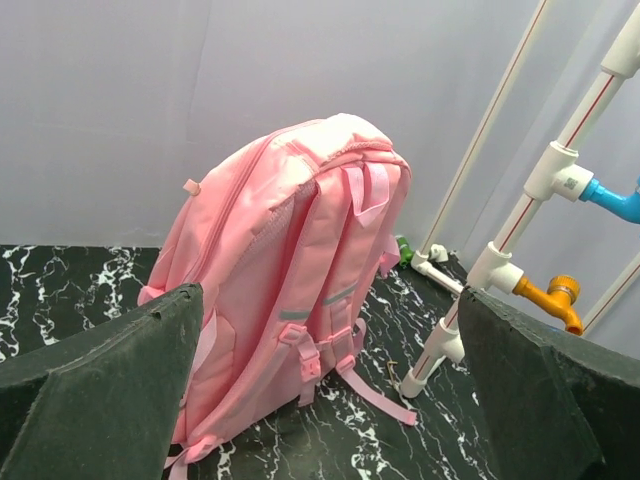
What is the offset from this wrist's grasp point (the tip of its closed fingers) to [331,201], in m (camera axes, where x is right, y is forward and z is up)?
(0.009, 0.266, 0.056)

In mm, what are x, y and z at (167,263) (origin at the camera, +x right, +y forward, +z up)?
(-153, 441, -24)

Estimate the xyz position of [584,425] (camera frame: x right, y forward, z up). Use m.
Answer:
(0.047, 0.073, -0.033)

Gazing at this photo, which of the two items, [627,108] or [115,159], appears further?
[627,108]

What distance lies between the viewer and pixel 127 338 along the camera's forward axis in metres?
0.098

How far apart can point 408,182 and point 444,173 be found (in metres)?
0.544

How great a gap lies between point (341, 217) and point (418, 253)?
0.664 meters

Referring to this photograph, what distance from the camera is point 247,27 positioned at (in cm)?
70.2

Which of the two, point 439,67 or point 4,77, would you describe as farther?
point 439,67

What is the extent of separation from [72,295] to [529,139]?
1027 millimetres

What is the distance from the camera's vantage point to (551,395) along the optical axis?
8.5cm

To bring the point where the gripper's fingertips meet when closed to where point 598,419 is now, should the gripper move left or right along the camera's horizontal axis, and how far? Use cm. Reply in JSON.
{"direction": "right", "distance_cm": 4.3}

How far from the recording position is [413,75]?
0.854 m

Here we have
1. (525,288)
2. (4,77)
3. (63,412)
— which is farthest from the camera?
(4,77)

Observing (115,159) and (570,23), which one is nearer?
(115,159)

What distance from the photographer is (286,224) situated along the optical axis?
39.9cm

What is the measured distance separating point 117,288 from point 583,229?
93.2cm

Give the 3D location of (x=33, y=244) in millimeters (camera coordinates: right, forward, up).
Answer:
(-511, 784, -8)

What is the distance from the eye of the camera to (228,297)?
42.3 centimetres

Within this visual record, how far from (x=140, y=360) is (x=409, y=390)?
2.261ft

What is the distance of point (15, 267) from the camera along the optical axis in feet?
2.392

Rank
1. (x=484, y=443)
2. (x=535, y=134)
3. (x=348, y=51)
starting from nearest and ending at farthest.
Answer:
(x=484, y=443) < (x=348, y=51) < (x=535, y=134)

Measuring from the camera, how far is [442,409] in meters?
0.737

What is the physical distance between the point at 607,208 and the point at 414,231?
25.87 inches

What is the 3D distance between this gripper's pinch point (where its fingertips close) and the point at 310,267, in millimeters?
305

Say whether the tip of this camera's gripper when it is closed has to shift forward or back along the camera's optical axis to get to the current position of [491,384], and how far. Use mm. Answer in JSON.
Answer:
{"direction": "back", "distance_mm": 32}

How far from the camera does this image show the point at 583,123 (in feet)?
1.482
